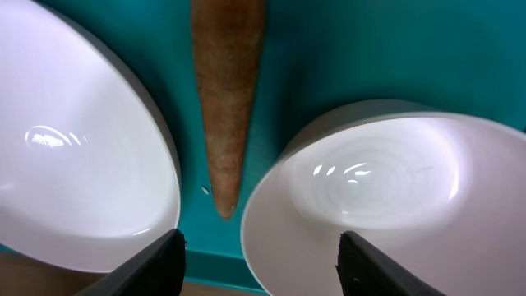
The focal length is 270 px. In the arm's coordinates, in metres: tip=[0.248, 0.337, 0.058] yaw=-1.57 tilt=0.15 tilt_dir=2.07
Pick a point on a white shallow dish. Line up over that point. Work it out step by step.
White shallow dish: at (90, 201)
Where the gripper would land: (275, 157)
Error right in the image ≈ -0.126 m
Error up in the image ≈ -0.046 m
Image right, in the arm's axes = (cos(yaw), sin(yaw)) = (cos(-1.57), sin(-1.57)) = (0.001, -1.000)
Image up, in the arm's axes = (-sin(yaw), cos(yaw)) = (1.000, 0.001)
Move = error right × image right + error up × image up = -0.126 × (0.001, -1.000) + (-0.046) × (1.000, 0.001) = (-0.046, 0.126) m
Target = tip + move = (0.248, 0.337) + (-0.046, 0.126) = (0.202, 0.463) m
Distance to move = √((-0.046)² + 0.126²) = 0.134 m
Lined up already (within 0.02 m)? 0.134 ≥ 0.02, so no
